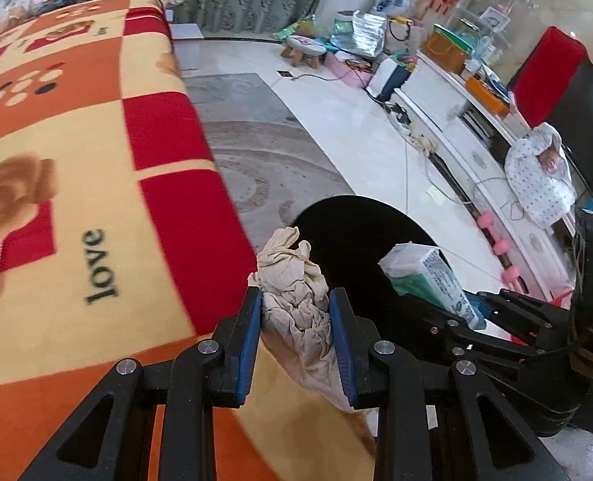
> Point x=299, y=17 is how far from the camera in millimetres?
1734 mm
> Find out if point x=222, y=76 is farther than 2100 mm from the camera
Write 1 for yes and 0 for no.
0
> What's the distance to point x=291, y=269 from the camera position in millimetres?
117 mm
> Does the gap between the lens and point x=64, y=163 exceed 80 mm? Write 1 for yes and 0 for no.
1
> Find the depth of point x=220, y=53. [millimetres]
1356 mm
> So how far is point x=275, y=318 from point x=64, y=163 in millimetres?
233 mm
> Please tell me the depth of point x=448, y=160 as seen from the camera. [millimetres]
1330 mm
